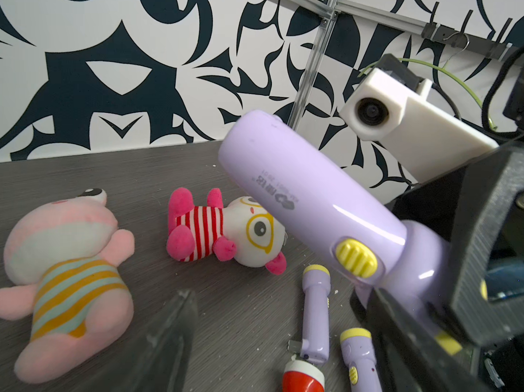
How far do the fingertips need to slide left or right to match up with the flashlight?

1.7 centimetres right

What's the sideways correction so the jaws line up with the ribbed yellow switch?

3.2 centimetres right

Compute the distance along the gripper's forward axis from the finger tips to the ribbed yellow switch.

roughly 0.9 centimetres

